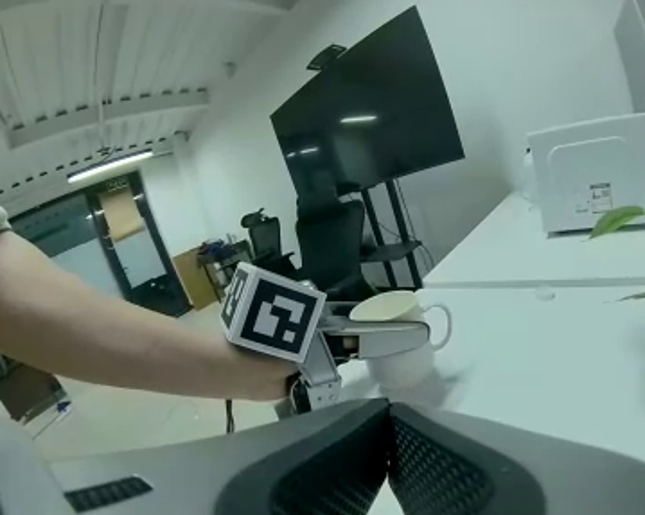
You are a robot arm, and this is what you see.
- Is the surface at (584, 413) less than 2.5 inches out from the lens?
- No.
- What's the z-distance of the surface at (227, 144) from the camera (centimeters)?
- 333.0 centimeters.
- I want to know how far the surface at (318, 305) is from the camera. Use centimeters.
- 22.3 centimeters.
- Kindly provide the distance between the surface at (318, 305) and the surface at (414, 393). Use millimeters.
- 179 millimeters.
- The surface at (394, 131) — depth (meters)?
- 1.162 meters.
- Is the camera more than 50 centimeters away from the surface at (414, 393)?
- No.
